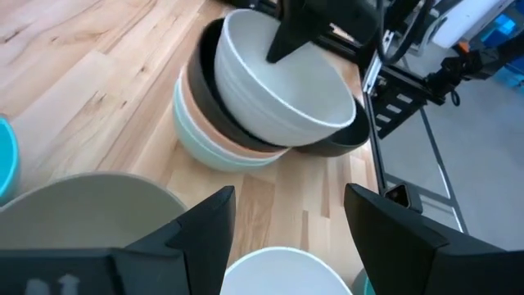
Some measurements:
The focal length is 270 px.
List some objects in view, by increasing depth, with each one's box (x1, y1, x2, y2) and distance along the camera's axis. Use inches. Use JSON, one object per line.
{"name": "teal bowl", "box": [0, 117, 20, 206], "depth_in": 8.1}
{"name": "beige bowl", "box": [0, 173, 187, 249], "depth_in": 8.9}
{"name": "black bowl", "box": [295, 100, 370, 157], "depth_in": 17.2}

